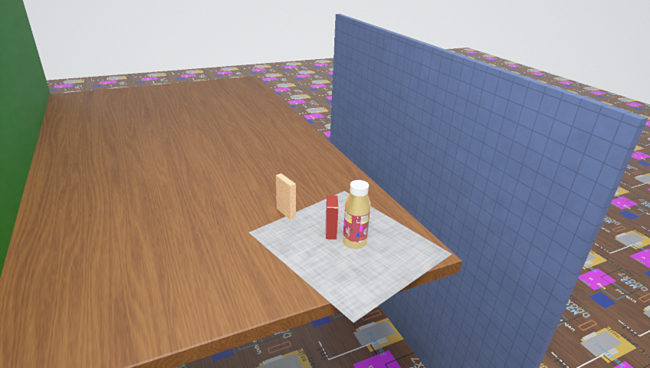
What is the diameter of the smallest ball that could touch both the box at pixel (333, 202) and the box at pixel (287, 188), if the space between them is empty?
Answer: 6 cm.
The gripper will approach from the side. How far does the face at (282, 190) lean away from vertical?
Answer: 0°.
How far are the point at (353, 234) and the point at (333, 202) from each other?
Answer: 7 cm.
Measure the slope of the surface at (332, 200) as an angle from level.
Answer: 0°.
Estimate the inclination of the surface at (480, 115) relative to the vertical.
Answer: 0°.
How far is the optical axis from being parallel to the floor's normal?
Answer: 60°.
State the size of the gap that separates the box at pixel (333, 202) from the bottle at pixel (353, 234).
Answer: 1 cm.
